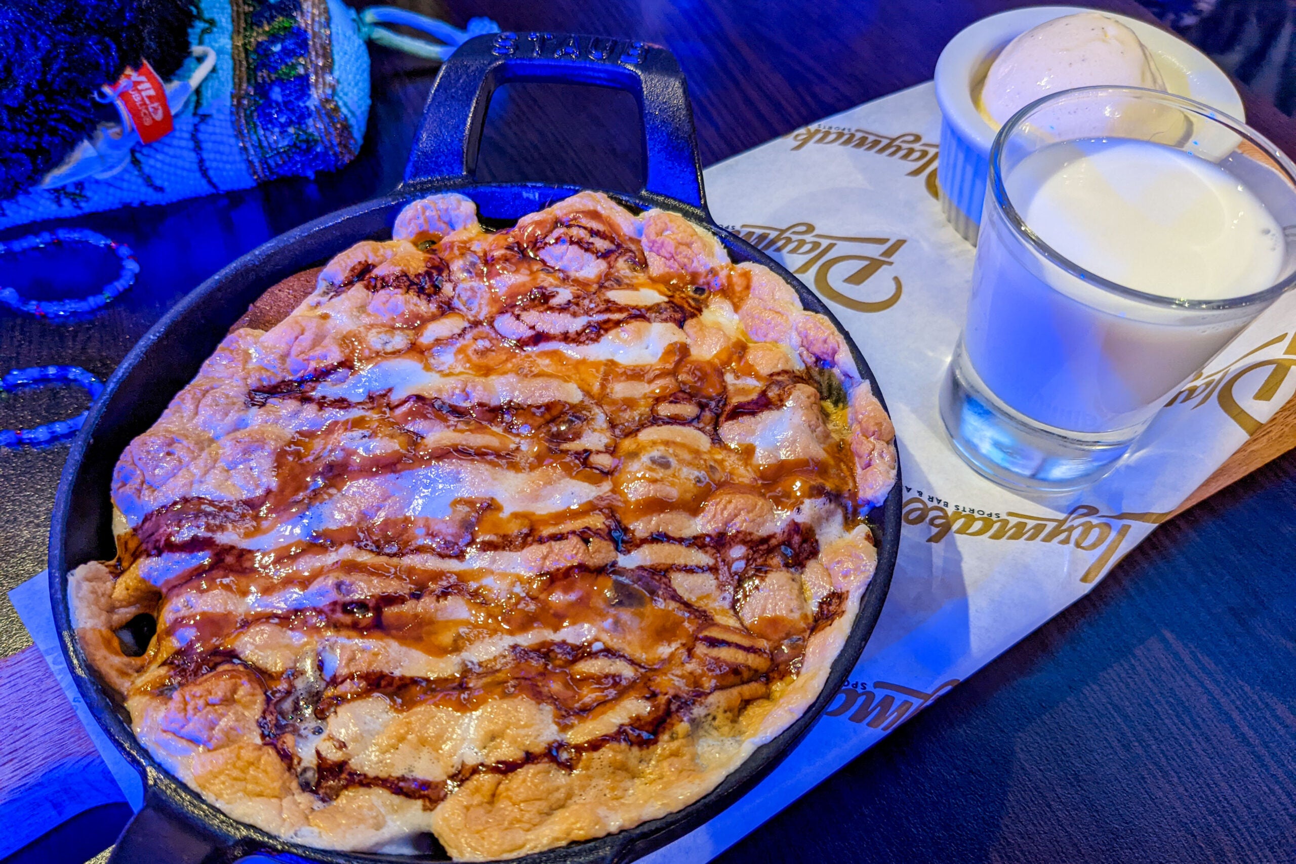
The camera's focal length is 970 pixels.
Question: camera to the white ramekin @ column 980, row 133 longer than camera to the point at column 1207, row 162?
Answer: Yes

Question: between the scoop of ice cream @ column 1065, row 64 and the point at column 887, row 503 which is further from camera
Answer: The scoop of ice cream @ column 1065, row 64

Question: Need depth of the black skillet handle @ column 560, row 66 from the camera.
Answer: About 278 millimeters

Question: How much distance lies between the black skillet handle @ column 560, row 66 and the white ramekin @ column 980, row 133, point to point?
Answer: About 129 millimeters

